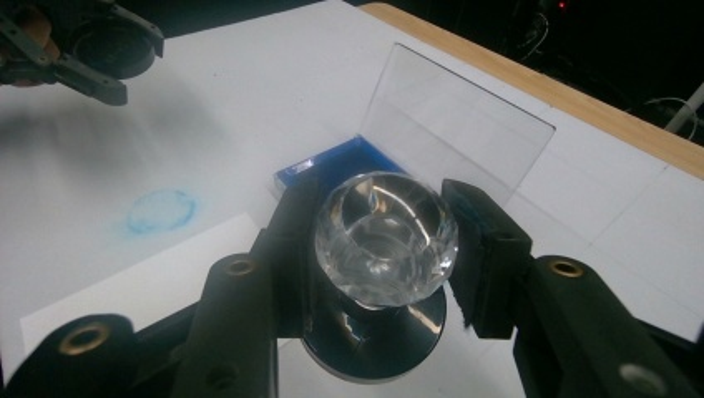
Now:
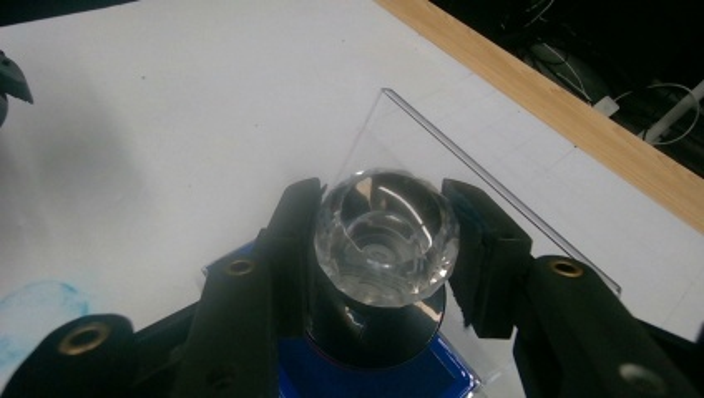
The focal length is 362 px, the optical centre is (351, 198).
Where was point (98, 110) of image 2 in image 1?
[186, 94]
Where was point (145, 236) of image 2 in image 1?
[229, 164]
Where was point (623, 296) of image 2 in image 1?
[591, 194]
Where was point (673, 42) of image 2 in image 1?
[662, 61]
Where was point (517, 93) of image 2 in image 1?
[504, 78]
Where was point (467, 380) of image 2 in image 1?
hidden
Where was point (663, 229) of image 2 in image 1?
[624, 155]
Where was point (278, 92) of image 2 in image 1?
[315, 79]
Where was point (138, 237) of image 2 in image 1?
[224, 165]
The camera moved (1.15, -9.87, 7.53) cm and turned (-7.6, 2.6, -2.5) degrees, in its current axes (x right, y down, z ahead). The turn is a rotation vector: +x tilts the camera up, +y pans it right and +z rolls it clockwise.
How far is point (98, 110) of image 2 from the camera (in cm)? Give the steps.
Match in image 1: (186, 94)
Lens distortion: small
Without the rotation = (186, 94) rotated by (7.6, -2.6, 2.5) degrees = (163, 28)
Parallax in y = 28 − 110 = -82 px
Pixels from centre = 28 − 198 = -170 px
Depth = (focal length × move down − pixels from centre × move ahead) / parallax = (362 × (-9.87) − (-170) × 7.53) / (-82) = (-3572.94 − (-1280.1)) / (-82) = -2292.84 / (-82) = 28.0 cm
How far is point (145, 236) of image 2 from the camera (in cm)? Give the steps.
Match in image 1: (229, 164)
Lens distortion: small
Without the rotation = (229, 164) rotated by (7.6, -2.6, 2.5) degrees = (210, 108)
Parallax in y = 108 − 236 = -128 px
Pixels from centre = 108 − 198 = -90 px
Depth = (focal length × move down − pixels from centre × move ahead) / parallax = (362 × (-9.87) − (-90) × 7.53) / (-128) = (-3572.94 − (-677.7)) / (-128) = -2895.24 / (-128) = 22.6 cm
